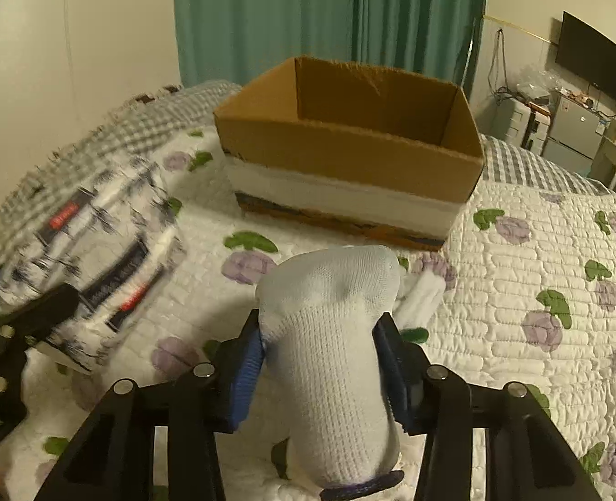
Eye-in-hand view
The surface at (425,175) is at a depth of 18.5 cm.
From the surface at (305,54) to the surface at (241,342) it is 157.4 cm.
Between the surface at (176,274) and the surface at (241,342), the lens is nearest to the surface at (241,342).
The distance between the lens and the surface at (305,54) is 123.9 cm.
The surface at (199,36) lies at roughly 67.7 cm from the camera.
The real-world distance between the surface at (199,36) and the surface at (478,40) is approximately 175.1 cm.
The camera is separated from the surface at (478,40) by 122.4 cm.
